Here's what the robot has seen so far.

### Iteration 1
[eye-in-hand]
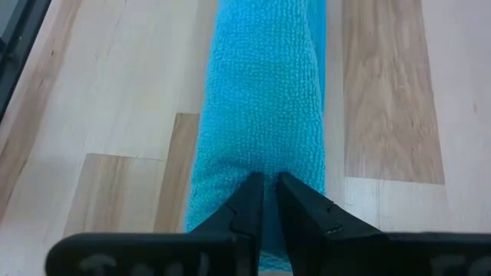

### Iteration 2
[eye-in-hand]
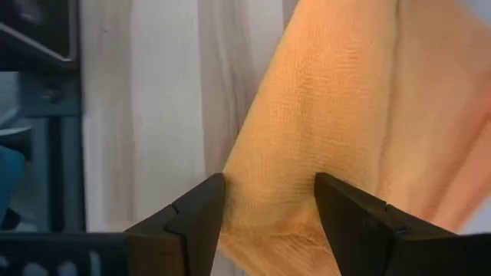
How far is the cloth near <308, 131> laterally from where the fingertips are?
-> 1.9 cm right
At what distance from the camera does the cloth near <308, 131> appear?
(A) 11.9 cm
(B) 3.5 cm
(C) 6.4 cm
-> (A) 11.9 cm
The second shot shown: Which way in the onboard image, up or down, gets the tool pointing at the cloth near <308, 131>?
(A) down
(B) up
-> (B) up
